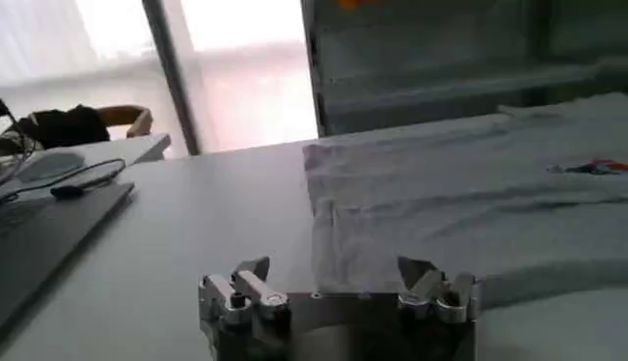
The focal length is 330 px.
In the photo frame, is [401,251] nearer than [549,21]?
Yes

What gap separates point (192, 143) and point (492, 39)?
149.6cm

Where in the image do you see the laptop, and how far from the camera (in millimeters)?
[49,231], 343 millimeters

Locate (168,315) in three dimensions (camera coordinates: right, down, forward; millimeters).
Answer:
(-105, 93, 230)

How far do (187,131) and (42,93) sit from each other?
2.466ft

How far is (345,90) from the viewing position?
1.21 metres

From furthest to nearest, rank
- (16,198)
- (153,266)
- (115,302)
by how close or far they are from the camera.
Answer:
(16,198) → (153,266) → (115,302)

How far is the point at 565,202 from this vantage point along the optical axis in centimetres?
28.6

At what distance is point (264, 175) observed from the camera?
441 mm

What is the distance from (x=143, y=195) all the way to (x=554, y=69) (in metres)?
1.31

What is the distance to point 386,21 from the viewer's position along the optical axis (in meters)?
1.30

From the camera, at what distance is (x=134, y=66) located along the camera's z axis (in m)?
1.60

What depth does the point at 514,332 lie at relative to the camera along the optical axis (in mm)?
181

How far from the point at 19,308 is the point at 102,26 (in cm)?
172.2

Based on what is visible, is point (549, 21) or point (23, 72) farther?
point (23, 72)

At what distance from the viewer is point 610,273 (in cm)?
20.9

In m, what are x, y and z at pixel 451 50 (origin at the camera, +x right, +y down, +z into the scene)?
(0.574, -0.562, 1.350)

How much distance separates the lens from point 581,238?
9.51 inches
